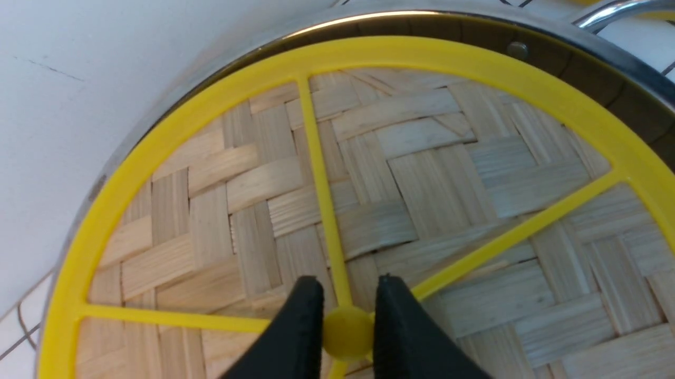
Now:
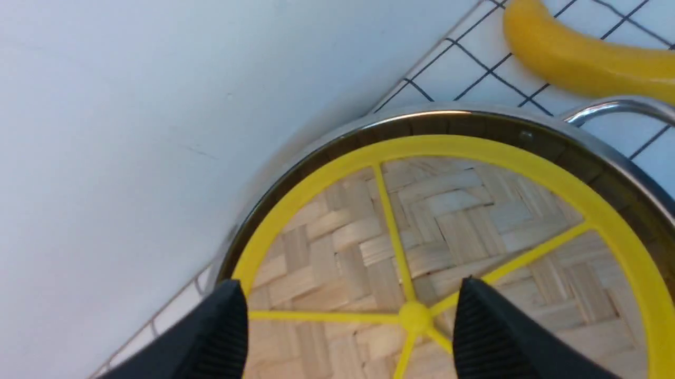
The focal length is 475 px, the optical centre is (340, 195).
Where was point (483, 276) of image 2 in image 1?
[460, 257]
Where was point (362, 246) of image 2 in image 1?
[271, 205]
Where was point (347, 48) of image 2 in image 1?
out of view
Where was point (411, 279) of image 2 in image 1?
[345, 260]
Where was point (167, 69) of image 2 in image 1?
out of view
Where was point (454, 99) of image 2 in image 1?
[419, 4]
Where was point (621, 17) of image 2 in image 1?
out of view
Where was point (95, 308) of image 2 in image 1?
out of view
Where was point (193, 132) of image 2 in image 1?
[38, 38]
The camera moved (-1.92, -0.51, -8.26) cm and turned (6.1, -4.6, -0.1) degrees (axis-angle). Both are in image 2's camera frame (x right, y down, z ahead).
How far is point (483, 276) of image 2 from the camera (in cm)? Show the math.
Match in image 1: (460, 257)
Lens distortion: small
With the camera's turn undone = (460, 257) rotated by (-6.1, 4.6, 0.1) degrees = (504, 312)
Parallax in y = 312 − 276 = 36 px
Pixels from centre = 312 − 195 = 117 px
Depth = (focal length × move down − pixels from centre × move ahead) / parallax = (475 × (-0.51) − 117 × (-8.26)) / 36 = (-242.25 − (-966.42)) / 36 = 724.17 / 36 = 20.1 cm
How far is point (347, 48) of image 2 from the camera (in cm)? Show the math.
Match in image 1: out of view, so can't triangulate
Depth by eye ≈ 34.4 cm
